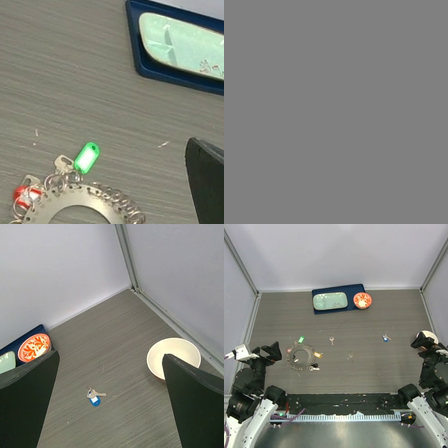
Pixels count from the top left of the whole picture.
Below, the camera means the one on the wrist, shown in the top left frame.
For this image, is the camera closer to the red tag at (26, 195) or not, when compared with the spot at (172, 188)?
yep
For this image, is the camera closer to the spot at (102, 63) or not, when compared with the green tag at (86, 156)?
nope
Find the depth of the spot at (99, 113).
roughly 52.6 cm
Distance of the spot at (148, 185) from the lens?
roughly 48.6 cm
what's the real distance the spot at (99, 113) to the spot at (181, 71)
roughly 19.6 cm
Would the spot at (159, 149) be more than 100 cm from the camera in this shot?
nope
